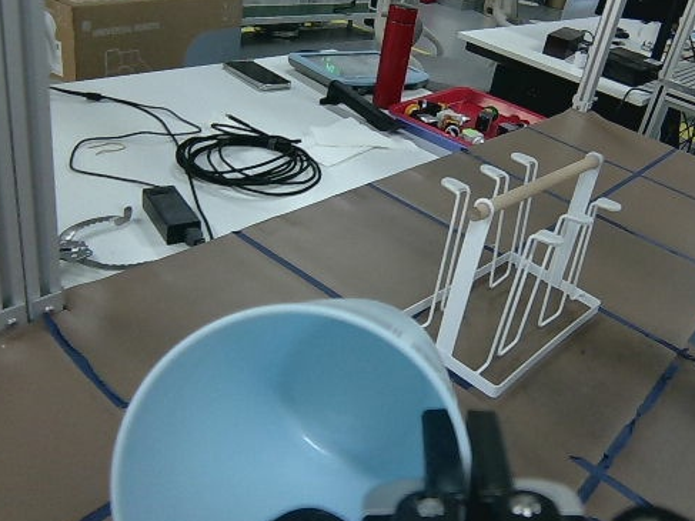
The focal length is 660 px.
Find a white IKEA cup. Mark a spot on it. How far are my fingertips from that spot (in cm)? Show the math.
Where the fingertips would meet: pixel (470, 450), depth ~ 16.0 cm
White IKEA cup: pixel (287, 407), depth ~ 20.3 cm
Ahead = object depth - fingertip depth = 20.3 - 16.0 = 4.3 cm
Right of the fingertips ~ -5.3 cm
Down from the fingertips ~ 0.2 cm
Total distance = sqrt(ahead**2 + right**2 + down**2) = sqrt(4.3**2 + (-5.3)**2 + 0.2**2) = 6.8 cm
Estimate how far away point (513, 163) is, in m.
1.131
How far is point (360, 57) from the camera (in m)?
1.649
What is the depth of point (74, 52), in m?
2.615
